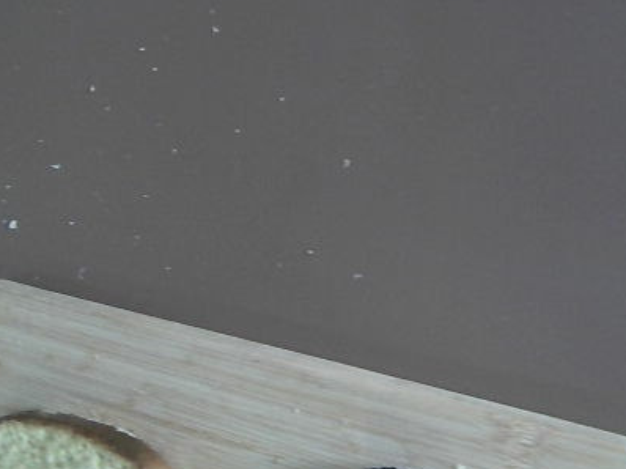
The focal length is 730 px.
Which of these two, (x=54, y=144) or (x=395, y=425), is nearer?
(x=395, y=425)

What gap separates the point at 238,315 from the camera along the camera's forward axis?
12.51 inches

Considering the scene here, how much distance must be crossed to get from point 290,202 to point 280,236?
15 mm

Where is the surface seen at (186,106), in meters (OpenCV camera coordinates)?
(-0.056, -0.057, 0.328)

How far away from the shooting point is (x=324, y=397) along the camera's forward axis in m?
0.286

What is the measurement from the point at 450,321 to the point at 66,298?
17.5 centimetres

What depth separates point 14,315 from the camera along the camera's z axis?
336 millimetres

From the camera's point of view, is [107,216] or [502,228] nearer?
[502,228]

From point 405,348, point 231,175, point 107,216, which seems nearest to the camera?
point 405,348

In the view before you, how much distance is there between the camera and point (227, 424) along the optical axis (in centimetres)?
30.0

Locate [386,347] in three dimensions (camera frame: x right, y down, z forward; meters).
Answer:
(0.030, 0.046, 0.295)

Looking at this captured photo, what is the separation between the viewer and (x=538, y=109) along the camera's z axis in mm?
276

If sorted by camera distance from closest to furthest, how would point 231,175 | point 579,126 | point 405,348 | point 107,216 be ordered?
point 579,126
point 405,348
point 231,175
point 107,216

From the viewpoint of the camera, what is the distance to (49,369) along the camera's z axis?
0.329m

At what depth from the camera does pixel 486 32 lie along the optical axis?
0.283 metres

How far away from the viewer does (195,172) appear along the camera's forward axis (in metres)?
0.326

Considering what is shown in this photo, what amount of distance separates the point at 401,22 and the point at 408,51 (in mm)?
12

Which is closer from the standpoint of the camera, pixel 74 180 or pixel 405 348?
pixel 405 348

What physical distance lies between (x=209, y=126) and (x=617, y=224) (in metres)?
0.174

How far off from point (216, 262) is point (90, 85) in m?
0.104

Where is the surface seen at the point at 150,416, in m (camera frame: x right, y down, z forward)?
(-0.069, 0.077, 0.312)

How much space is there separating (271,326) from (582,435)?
0.132 meters

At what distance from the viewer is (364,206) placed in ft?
0.983
